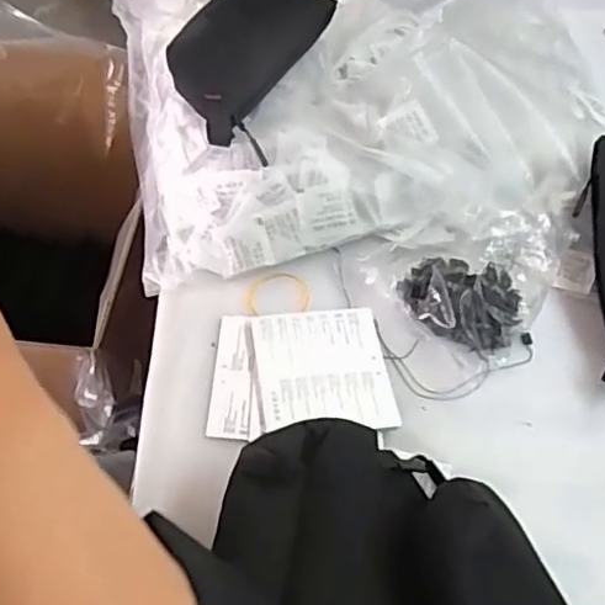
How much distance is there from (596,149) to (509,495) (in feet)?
1.019

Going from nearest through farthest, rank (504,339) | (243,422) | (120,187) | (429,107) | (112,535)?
(112,535) < (243,422) < (504,339) < (429,107) < (120,187)

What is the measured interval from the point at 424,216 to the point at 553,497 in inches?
9.42

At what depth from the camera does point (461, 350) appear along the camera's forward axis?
1.701 ft

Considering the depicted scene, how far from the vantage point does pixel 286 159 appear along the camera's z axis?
53.8 centimetres

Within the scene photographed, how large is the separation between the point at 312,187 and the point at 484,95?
177mm

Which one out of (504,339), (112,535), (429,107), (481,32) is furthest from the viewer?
(481,32)

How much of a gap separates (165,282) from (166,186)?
0.278ft

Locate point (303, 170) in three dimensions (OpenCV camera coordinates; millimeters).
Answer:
(1, -101, 533)

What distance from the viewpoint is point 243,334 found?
518mm

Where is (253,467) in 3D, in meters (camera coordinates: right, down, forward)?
(-0.027, 0.091, 0.383)

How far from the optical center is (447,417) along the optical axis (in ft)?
1.610

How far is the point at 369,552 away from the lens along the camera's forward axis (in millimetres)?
382

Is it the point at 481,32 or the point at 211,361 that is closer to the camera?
the point at 211,361

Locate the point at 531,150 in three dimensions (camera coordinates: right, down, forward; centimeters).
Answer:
(19.7, -13.1, 60.7)

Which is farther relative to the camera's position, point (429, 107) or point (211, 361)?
point (429, 107)

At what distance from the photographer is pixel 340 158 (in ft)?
1.789

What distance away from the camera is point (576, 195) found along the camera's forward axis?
1.915ft

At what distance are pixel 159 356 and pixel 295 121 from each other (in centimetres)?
21.7

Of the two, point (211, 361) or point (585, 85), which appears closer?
point (211, 361)

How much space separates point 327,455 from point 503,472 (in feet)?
0.448

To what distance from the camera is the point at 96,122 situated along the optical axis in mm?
992

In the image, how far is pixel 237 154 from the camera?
1.790 ft
